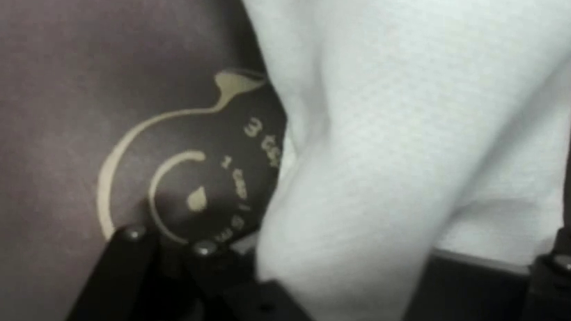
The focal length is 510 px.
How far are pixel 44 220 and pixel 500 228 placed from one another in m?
0.134

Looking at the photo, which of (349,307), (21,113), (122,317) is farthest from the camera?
(21,113)

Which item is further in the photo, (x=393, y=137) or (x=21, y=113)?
(x=21, y=113)

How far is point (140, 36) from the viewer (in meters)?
0.155

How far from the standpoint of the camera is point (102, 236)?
16.0 cm

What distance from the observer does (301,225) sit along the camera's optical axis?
11.6cm

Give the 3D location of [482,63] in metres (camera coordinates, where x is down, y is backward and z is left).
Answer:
(-0.019, -0.103, -0.037)

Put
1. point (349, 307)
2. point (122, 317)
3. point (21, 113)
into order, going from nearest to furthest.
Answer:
point (122, 317)
point (349, 307)
point (21, 113)

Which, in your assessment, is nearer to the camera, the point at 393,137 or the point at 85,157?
the point at 393,137

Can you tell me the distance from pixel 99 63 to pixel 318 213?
3.42 inches

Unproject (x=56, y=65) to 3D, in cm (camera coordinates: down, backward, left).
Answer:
(-3.0, -15.2, 7.1)

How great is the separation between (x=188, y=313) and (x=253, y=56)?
81mm

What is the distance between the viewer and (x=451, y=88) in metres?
0.105

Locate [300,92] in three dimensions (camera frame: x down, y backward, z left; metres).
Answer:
(-0.018, -0.138, -0.004)

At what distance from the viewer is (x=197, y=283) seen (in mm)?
113

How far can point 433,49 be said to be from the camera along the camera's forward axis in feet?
0.340

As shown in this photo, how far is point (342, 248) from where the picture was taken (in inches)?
4.46

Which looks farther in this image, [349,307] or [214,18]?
[214,18]

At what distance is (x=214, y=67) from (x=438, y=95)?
0.252 ft

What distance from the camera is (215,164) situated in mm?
162

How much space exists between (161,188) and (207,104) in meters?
0.031

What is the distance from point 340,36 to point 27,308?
0.430 ft

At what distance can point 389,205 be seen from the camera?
0.361ft
